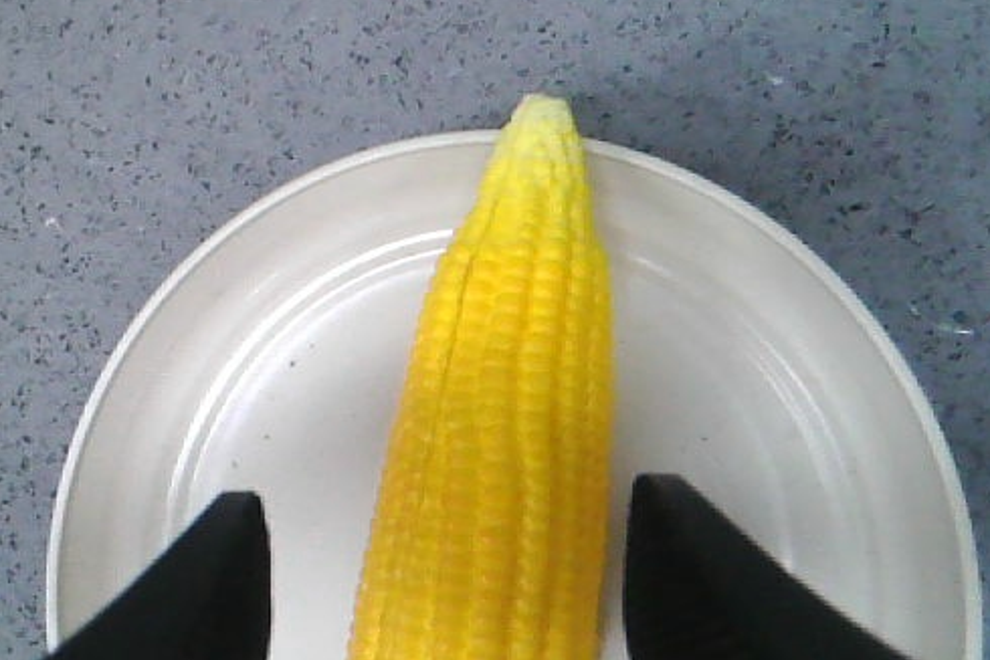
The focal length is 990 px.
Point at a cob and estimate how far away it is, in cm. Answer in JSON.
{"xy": [475, 624], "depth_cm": 17.4}
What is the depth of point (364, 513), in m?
0.234
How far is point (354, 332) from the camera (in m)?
0.241
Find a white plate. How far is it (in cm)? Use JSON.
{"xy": [255, 376], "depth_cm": 24.1}
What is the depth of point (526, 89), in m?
0.247
